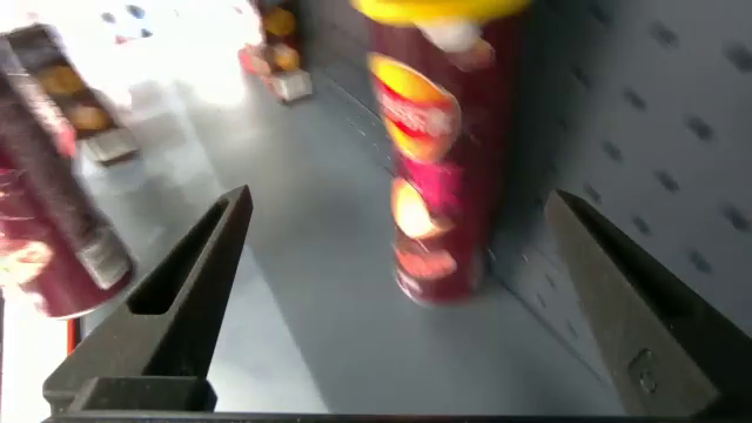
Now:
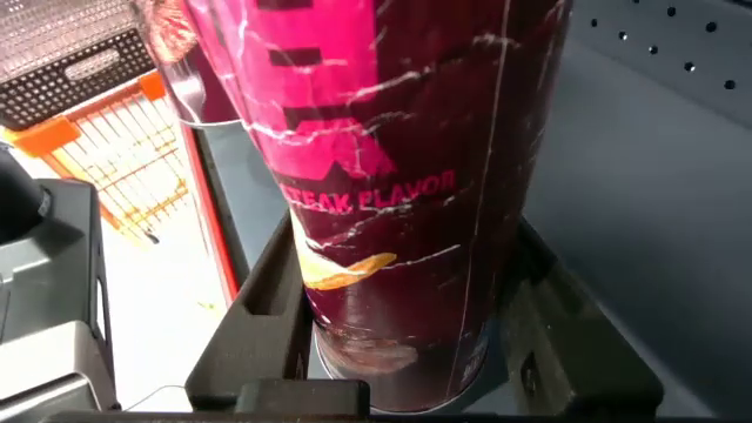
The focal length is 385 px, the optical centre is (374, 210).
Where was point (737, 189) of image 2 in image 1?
[461, 328]
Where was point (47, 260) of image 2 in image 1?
out of view
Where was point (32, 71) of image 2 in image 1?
out of view
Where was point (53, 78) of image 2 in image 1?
out of view
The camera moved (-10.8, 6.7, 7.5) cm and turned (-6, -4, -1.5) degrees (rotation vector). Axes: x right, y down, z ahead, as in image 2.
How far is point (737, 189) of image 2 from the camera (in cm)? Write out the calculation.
Same point in image 1: (461, 328)
Lens distortion: small
Without the rotation = (461, 328) rotated by (6, 4, 1.5) degrees = (484, 289)
Disparity in x = 484 - 737 = -253 px
Pixels from centre = 484 - 374 = 110 px
Depth = (focal length × move right - pixels from centre × move ahead) / disparity = (385 × (-10.8) - 110 × 7.5) / (-253) = (-4158 - 825) / (-253) = -4983 / (-253) = 19.7 cm
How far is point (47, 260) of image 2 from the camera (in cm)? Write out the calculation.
Same point in image 1: out of view, so can't triangulate
Estimated depth ≈ 37.3 cm
